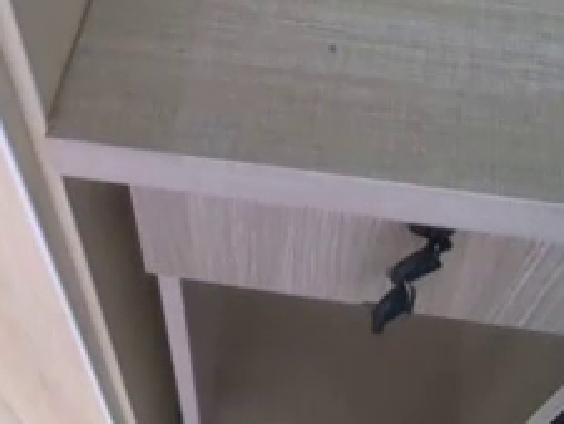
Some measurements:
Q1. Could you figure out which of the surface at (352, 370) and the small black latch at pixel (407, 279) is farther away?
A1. surface at (352, 370)

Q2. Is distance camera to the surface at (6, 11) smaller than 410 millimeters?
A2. yes

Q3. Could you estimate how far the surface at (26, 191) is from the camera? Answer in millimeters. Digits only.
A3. 351

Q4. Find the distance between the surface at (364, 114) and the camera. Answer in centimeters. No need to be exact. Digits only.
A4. 35

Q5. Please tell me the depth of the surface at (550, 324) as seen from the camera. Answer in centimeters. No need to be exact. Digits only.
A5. 46

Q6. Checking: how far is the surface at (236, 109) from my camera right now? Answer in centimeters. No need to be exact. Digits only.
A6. 35

